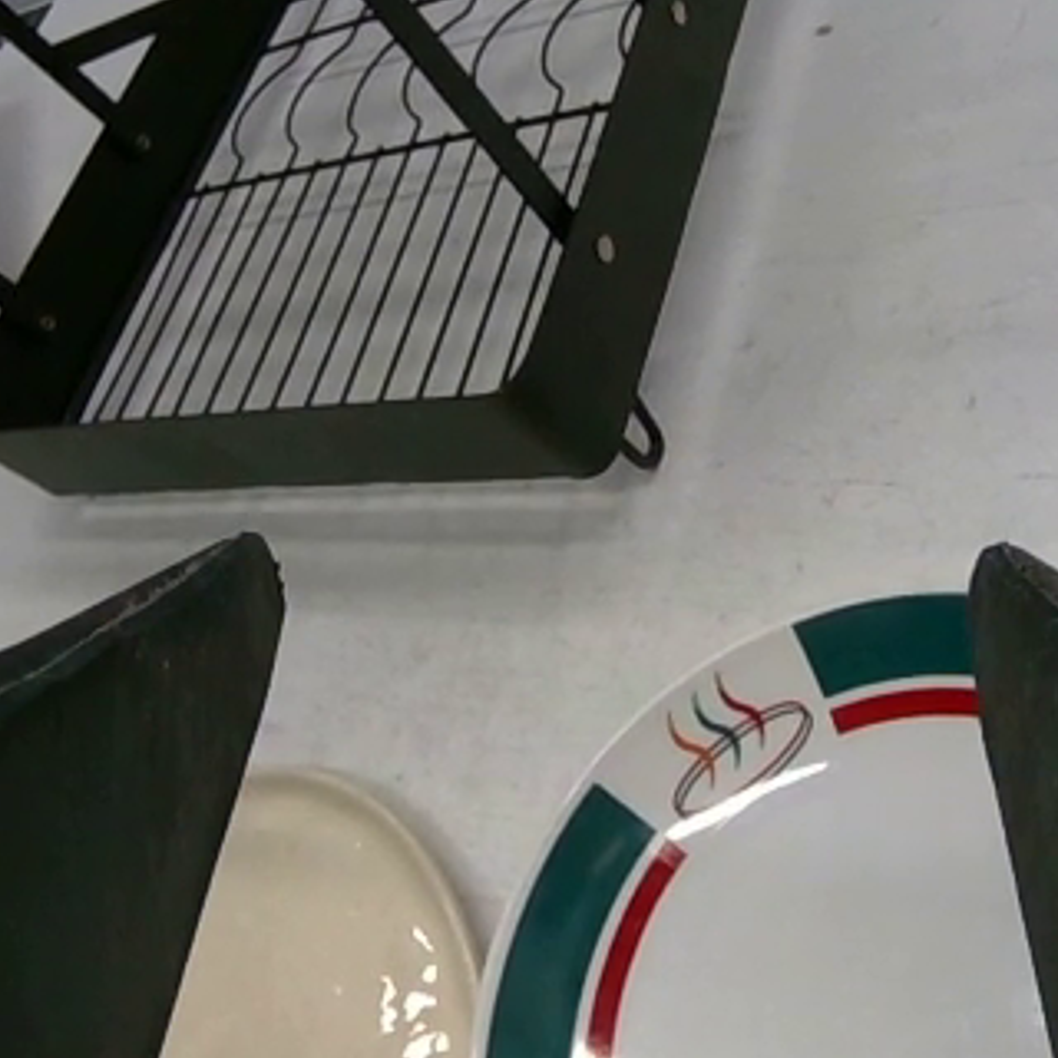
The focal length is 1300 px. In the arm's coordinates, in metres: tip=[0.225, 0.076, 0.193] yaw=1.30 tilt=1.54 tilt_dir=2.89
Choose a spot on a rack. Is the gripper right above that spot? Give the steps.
Rack: pixel (362, 243)
Going straight down, the gripper lands at: (1037, 953)
Gap right in the picture ≈ -0.228 m
Gap up in the picture ≈ 0.300 m
Picture right, in the arm's axes = (cos(yaw), sin(yaw)) = (cos(1.30), sin(1.30)) = (0.267, 0.964)
Picture up, in the arm's axes = (-sin(yaw), cos(yaw)) = (-0.964, 0.267)
Move = gap right · picture right + gap up · picture up = -0.228 · (0.267, 0.964) + 0.300 · (-0.964, 0.267) = (-0.350, -0.140) m
Target = tip + move = (0.225, 0.076) + (-0.350, -0.140) = (-0.125, -0.064) m
Length of the move = √((-0.350)² + (-0.140)²) = 0.377 m
Lined up (within 0.02 m)? 0.377 ≥ 0.02, so no
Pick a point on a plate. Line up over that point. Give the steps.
Plate: pixel (758, 993)
Going straight down, the gripper lands at: (1037, 953)
Gap right in the picture ≈ -0.063 m
Gap up in the picture ≈ -0.003 m
Picture right, in the arm's axes = (cos(yaw), sin(yaw)) = (cos(1.30), sin(1.30)) = (0.267, 0.964)
Picture up, in the arm's axes = (-sin(yaw), cos(yaw)) = (-0.964, 0.267)
Move = gap right · picture right + gap up · picture up = -0.063 · (0.267, 0.964) + (-0.003) · (-0.964, 0.267) = (-0.014, -0.062) m
Target = tip + move = (0.225, 0.076) + (-0.014, -0.062) = (0.211, 0.014) m
Length of the move = √((-0.014)² + (-0.062)²) = 0.064 m
Already lined up (within 0.02 m)? 0.064 ≥ 0.02, so no
